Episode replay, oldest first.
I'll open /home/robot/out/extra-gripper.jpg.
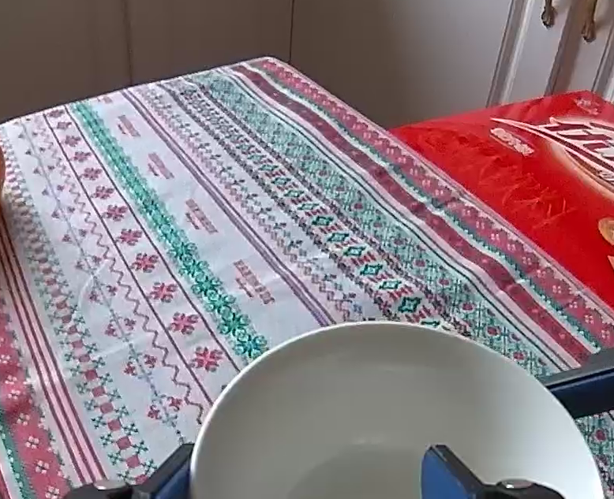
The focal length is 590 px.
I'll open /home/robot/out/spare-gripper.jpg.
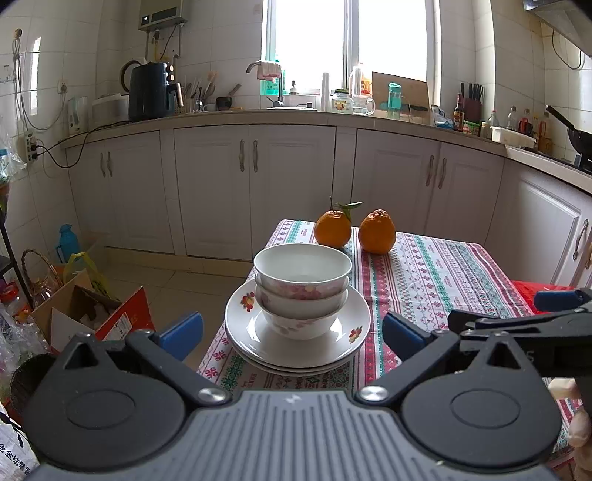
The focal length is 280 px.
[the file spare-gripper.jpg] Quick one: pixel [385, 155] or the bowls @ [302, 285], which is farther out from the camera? pixel [385, 155]
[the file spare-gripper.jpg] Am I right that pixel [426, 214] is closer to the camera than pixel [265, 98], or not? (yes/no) yes
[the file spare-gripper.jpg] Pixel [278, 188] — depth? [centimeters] 119.8 cm
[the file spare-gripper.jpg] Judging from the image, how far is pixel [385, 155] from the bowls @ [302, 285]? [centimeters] 99.4 cm
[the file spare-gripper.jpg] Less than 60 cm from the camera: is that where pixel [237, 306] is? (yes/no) yes
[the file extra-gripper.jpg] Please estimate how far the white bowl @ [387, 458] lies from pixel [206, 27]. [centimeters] 109.0 cm
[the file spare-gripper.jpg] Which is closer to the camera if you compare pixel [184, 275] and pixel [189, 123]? pixel [189, 123]
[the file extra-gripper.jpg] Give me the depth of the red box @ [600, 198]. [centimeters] 46.0 cm
